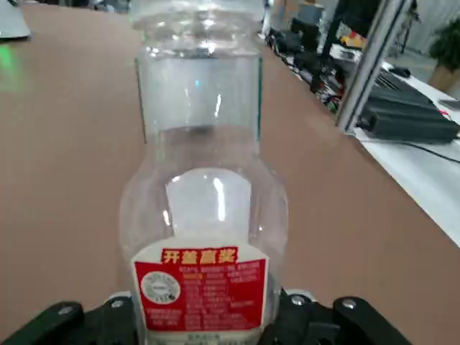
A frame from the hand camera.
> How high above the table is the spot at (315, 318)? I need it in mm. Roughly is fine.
roughly 193 millimetres
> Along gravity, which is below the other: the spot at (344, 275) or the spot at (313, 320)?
the spot at (344, 275)
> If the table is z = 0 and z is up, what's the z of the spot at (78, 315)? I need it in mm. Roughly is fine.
roughly 183 millimetres
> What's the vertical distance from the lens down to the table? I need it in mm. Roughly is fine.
roughly 301 millimetres
